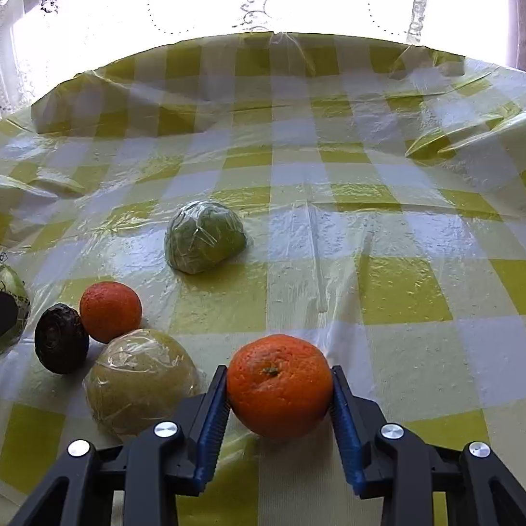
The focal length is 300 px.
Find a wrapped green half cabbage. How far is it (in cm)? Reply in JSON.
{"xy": [205, 243], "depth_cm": 17.7}
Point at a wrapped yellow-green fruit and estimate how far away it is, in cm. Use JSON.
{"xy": [140, 380], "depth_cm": 11.4}
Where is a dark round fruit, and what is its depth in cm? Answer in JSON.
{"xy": [61, 339], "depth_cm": 13.5}
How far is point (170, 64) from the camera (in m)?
0.33
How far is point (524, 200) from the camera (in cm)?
21.9
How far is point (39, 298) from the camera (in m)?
0.19
